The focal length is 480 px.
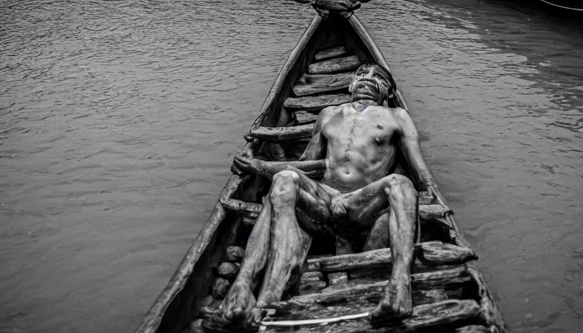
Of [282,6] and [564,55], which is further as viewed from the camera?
[282,6]

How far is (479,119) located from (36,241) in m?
5.18

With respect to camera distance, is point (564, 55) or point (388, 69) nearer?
point (388, 69)

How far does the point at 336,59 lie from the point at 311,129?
1.96 metres

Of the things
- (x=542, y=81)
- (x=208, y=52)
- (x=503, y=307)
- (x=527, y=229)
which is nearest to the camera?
(x=503, y=307)

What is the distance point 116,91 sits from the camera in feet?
23.9

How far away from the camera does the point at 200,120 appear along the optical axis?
645 centimetres

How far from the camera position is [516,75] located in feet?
24.2

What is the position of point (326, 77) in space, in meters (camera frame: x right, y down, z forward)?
(0.41, -1.04, 5.59)

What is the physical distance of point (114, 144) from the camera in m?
5.91

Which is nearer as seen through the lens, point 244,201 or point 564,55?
point 244,201

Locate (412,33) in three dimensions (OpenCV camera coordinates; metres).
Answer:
(2.32, -2.54, 9.22)

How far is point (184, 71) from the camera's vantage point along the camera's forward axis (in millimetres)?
7898

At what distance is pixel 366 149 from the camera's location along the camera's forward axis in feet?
11.4

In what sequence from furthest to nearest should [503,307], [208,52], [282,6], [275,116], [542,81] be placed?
[282,6]
[208,52]
[542,81]
[275,116]
[503,307]

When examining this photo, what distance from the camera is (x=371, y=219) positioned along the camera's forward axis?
299cm

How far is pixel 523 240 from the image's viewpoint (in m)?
4.05

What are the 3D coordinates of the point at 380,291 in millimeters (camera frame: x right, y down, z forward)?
(469, 657, 2531)

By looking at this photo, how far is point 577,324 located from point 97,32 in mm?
9383

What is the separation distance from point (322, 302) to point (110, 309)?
1.78m

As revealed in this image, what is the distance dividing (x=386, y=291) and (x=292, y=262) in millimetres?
570

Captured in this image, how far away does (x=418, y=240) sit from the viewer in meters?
2.86

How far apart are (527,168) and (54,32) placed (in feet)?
28.9
